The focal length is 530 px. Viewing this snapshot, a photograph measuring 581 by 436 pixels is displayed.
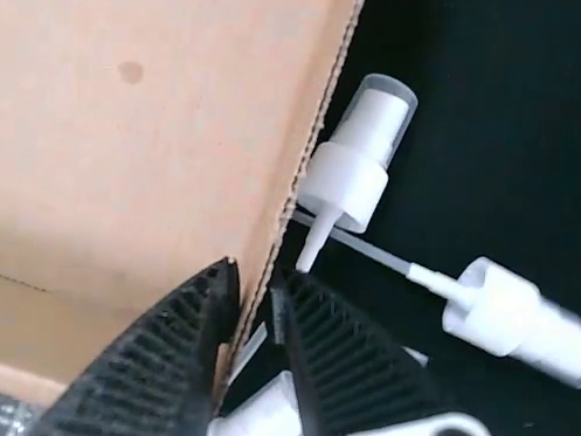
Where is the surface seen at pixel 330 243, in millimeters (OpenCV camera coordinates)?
(12, 8, 162)

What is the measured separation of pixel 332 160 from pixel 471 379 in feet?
0.266

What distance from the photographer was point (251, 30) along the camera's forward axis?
0.529ft

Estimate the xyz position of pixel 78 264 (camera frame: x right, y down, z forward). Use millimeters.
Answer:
(-61, 14, 154)

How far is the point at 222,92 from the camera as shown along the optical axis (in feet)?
0.527

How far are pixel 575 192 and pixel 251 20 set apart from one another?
0.379 ft

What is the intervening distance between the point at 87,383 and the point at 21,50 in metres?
0.112

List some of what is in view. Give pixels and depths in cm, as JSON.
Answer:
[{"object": "brown cardboard box", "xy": [99, 83], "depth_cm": 15.9}]

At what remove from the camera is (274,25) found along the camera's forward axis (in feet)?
0.530

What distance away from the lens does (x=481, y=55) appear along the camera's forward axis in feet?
0.552

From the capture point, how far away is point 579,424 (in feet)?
0.548

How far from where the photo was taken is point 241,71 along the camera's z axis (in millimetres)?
161

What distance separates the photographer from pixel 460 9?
0.168 meters

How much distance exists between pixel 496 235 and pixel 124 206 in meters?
0.115

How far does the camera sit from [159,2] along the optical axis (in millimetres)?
160
